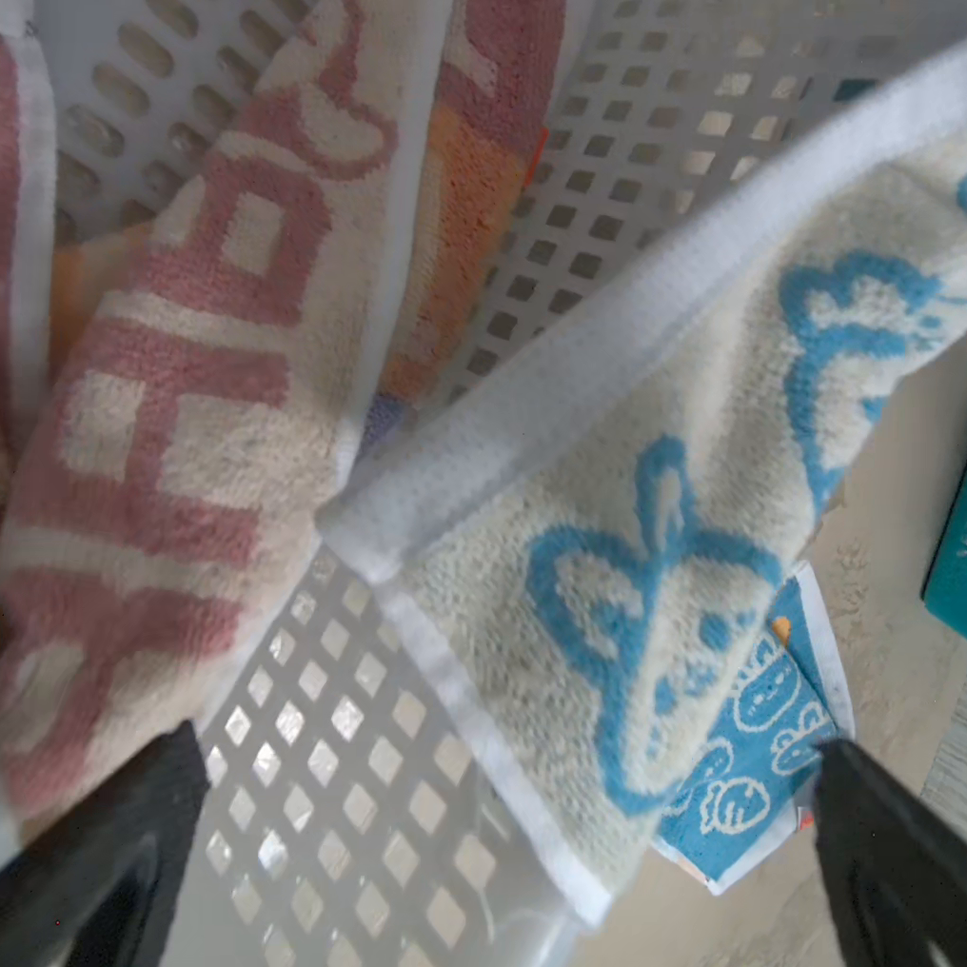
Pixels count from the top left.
Swinging the camera to the left, is the blue towel at (740, 804) lost from view earlier or later than the middle of the current shot?

Earlier.

To slide the blue towel at (740, 804) away from the centre of the photo, which side of it should you push on, right or left?

Left.

